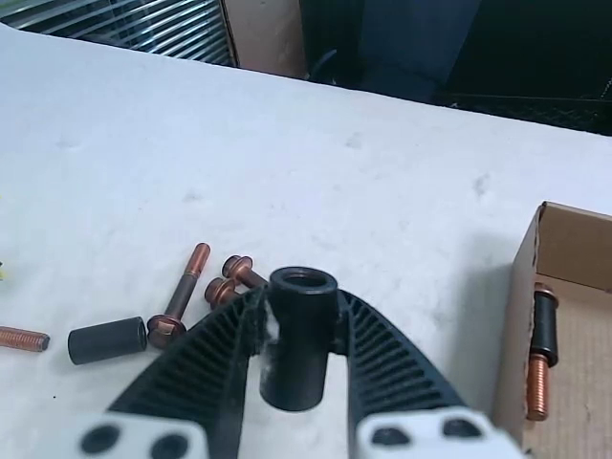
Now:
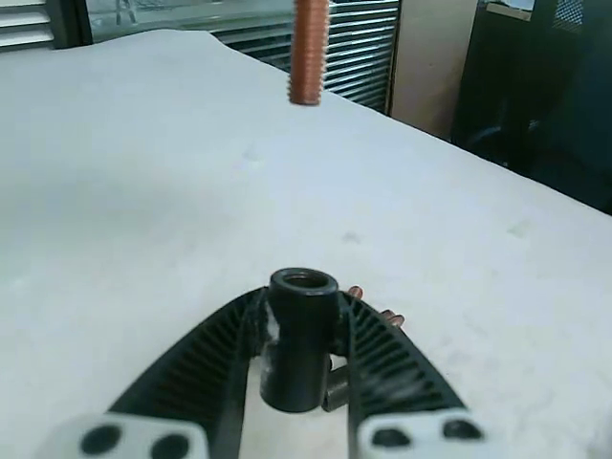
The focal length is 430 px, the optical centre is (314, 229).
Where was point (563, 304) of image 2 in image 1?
[400, 197]
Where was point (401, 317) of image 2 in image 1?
[248, 259]
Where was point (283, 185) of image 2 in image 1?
[109, 164]
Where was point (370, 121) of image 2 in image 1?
[194, 74]
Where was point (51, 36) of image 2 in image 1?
out of view
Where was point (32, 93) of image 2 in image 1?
out of view
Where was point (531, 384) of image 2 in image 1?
[380, 276]
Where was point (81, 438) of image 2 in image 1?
on the gripper
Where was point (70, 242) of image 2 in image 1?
out of view
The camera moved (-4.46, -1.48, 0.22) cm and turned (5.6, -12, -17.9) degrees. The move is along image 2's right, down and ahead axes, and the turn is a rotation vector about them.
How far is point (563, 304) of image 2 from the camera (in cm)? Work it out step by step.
In image 1: (400, 197)
Lens distortion: small
Corrected for the turn = (400, 197) rotated by (-5.6, 12, 17.9) degrees = (497, 282)
Parallax in x = 497 − 563 = -66 px
Pixels from centre = 497 − 314 = 183 px
Depth = (focal length × move right − pixels from centre × move ahead) ÷ parallax = (430 × (-4.46) − 183 × 0.22) ÷ (-66) = (-1917.8 − 40.26) ÷ (-66) = -1958.06 ÷ (-66) = 29.7 cm
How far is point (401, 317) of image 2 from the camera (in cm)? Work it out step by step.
In image 1: (248, 259)
Lens distortion: small
Corrected for the turn = (248, 259) rotated by (-5.6, 12, 17.9) degrees = (324, 293)
Parallax in x = 324 − 401 = -77 px
Pixels from centre = 324 − 314 = 10 px
Depth = (focal length × move right − pixels from centre × move ahead) ÷ parallax = (430 × (-4.46) − 10 × 0.22) ÷ (-77) = (-1917.8 − 2.2) ÷ (-77) = -1920 ÷ (-77) = 24.9 cm
